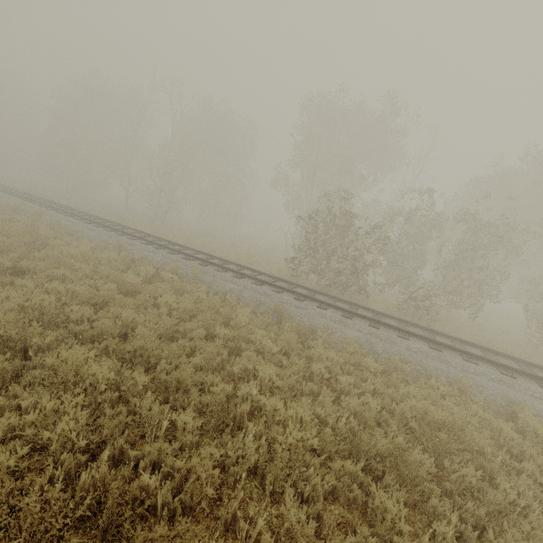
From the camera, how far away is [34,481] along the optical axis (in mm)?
2844

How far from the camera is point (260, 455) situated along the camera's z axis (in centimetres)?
388

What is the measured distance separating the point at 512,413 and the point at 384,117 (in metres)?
23.1

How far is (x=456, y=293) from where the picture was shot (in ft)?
50.0

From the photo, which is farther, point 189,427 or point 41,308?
point 41,308

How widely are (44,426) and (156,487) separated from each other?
179 cm

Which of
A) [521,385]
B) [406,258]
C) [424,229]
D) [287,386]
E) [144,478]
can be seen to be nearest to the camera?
[144,478]

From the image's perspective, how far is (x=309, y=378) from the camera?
6629mm

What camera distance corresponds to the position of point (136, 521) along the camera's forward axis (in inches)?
117

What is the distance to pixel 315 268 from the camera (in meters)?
15.3

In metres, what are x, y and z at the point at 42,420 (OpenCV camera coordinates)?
(-2.95, 1.92, 3.51)

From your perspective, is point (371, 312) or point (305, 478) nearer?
point (305, 478)

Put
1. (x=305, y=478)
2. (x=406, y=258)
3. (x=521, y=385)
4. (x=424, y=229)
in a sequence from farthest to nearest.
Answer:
1. (x=406, y=258)
2. (x=424, y=229)
3. (x=521, y=385)
4. (x=305, y=478)

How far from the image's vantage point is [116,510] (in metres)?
2.64

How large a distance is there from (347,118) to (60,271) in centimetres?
2680

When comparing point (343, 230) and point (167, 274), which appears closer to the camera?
point (167, 274)

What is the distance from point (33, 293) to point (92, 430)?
16.0 ft

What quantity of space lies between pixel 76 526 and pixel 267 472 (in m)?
2.13

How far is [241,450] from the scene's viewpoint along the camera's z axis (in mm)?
3674

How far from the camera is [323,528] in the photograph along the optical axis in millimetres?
3068

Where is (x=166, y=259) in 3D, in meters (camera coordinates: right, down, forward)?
(-4.97, -0.58, 12.87)
